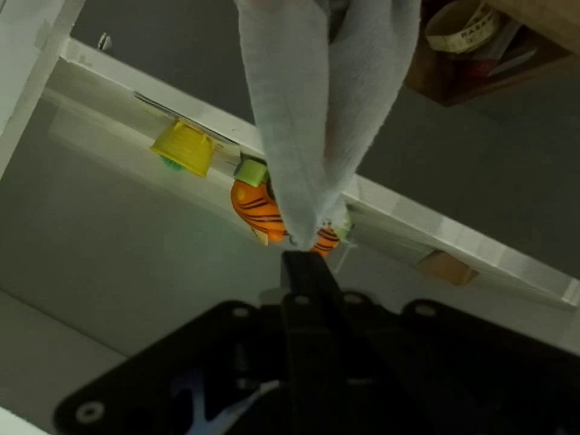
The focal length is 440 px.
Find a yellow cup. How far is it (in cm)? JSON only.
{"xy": [184, 147], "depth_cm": 39.0}
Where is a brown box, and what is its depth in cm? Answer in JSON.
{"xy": [555, 28], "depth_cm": 32.8}
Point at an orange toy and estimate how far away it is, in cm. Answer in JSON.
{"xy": [252, 202], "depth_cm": 39.1}
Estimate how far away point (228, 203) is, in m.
0.750
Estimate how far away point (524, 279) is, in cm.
36.0
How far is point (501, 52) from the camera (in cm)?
45.1
